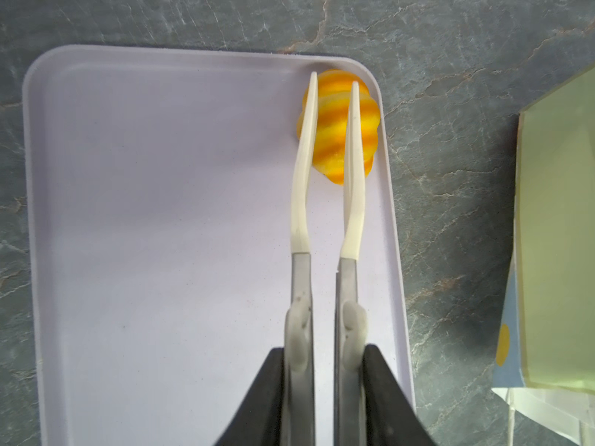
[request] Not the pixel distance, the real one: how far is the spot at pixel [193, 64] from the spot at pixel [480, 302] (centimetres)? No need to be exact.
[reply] 34 centimeters
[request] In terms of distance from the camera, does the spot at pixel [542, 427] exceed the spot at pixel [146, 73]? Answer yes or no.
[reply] yes
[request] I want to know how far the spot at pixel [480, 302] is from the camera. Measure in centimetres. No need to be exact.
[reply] 25 centimeters
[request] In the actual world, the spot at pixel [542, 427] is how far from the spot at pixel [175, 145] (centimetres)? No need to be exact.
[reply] 45 centimeters
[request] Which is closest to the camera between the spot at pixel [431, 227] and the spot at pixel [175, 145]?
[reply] the spot at pixel [175, 145]
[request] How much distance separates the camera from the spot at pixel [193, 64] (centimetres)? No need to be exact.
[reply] 21 centimeters
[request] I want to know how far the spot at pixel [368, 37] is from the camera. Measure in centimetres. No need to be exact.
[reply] 24 centimeters
